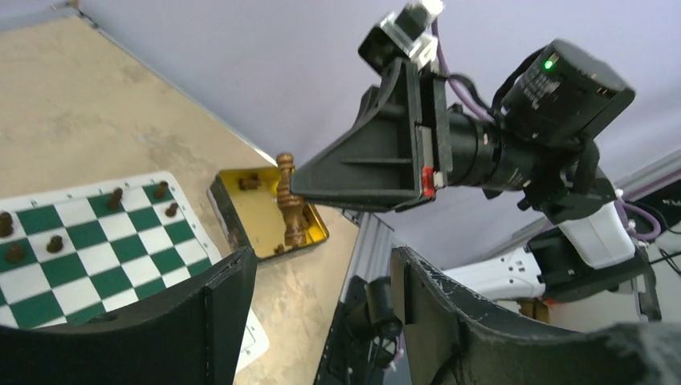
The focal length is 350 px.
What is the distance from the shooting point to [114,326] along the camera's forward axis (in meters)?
0.065

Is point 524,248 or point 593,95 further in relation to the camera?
point 524,248

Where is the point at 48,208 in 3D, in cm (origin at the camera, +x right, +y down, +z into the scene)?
(-38.5, 1.6, 44.2)

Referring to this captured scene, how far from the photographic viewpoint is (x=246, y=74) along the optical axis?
0.694 m

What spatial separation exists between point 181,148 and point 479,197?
61.3 cm

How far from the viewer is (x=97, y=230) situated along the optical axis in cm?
46.2

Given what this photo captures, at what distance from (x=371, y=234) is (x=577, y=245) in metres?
0.459

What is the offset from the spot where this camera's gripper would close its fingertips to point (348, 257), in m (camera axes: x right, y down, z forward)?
(0.013, 0.104, 0.581)

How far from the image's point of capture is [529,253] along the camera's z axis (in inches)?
19.79

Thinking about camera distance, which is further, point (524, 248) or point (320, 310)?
point (320, 310)

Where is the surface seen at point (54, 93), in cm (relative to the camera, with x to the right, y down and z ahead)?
(-45.6, -16.0, 53.3)

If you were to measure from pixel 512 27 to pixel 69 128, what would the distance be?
0.703 m

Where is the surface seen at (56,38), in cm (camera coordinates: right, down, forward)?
(-50.0, -27.3, 59.1)

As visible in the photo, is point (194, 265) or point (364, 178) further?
point (194, 265)

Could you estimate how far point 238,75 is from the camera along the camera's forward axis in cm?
70.1

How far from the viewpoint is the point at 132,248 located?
47.7 centimetres

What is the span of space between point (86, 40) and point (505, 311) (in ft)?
2.664

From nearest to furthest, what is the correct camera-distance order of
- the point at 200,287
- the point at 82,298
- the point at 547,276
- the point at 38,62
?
the point at 200,287 → the point at 82,298 → the point at 547,276 → the point at 38,62

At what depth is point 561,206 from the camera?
0.958 feet

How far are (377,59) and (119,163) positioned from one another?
0.456 meters

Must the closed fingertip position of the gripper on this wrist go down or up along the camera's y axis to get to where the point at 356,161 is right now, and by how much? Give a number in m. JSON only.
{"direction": "up", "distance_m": 0.047}

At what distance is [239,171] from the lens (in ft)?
2.013

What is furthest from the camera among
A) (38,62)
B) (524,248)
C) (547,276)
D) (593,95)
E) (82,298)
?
(38,62)

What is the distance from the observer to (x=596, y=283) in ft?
1.477

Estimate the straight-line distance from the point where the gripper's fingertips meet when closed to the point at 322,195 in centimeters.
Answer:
6.7

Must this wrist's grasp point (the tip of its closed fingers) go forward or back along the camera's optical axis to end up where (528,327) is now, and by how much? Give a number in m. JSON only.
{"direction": "back", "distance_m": 0.084}

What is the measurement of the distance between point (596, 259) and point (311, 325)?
426mm
